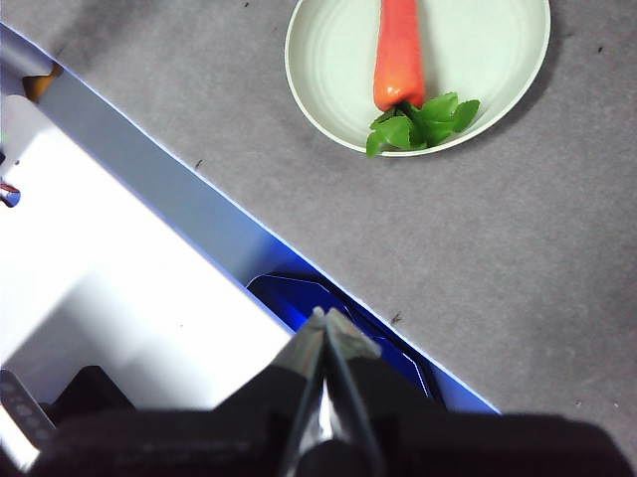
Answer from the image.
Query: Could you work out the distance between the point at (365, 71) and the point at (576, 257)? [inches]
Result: 8.6
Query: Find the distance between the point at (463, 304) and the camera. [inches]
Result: 12.7
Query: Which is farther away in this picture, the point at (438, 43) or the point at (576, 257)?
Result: point at (438, 43)
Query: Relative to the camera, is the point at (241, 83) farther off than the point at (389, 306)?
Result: yes
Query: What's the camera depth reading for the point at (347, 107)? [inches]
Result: 14.7
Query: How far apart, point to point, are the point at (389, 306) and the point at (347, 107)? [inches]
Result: 6.6
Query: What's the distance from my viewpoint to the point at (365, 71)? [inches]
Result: 14.8
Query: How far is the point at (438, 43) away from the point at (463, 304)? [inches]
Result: 8.3
